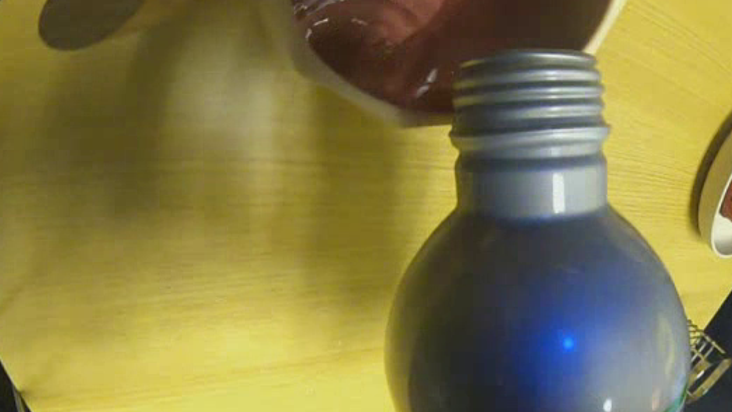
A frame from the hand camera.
The round wooden table seen at (203, 254) further away than the silver bottle seen at (536, 338)? Yes.
The spot at (307, 316) further away than the spot at (217, 201)? Yes.
The spot at (177, 328) further away than the spot at (491, 163)? Yes.
The spot at (645, 401) further away than the spot at (398, 351)? No.
In this picture, how far from the camera is the spot at (455, 349)? 7.0 cm.
What's the spatial distance between the silver bottle seen at (536, 338) and the round wooden table seen at (203, 254)? 21.2 cm.
